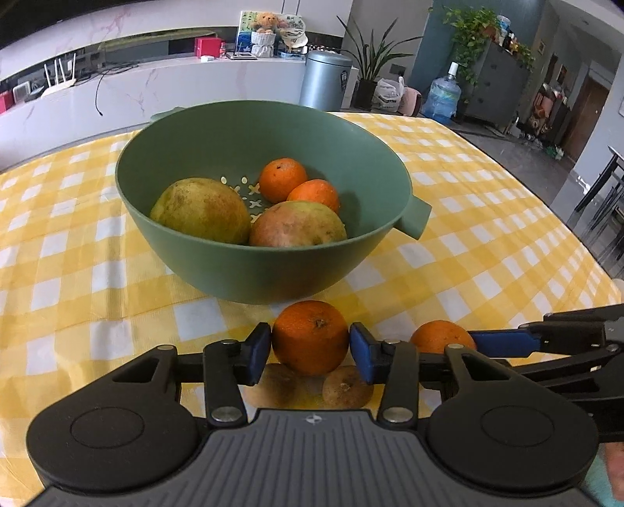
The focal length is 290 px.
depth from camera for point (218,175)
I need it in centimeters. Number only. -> 26
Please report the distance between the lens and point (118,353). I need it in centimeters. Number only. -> 14
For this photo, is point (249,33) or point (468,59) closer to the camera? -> point (249,33)
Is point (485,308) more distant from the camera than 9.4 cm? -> yep
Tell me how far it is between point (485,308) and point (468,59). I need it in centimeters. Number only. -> 278
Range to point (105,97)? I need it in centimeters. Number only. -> 98
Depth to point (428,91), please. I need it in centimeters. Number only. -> 222
